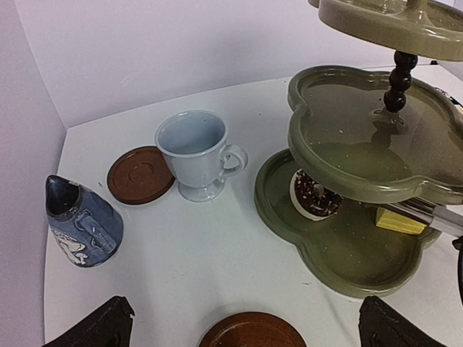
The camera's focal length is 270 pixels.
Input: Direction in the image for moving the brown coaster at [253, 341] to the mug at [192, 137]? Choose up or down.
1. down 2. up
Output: 2. up
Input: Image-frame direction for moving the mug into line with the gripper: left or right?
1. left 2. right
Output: 2. right
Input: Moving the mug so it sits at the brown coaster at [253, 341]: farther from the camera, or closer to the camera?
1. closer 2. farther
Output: 1. closer
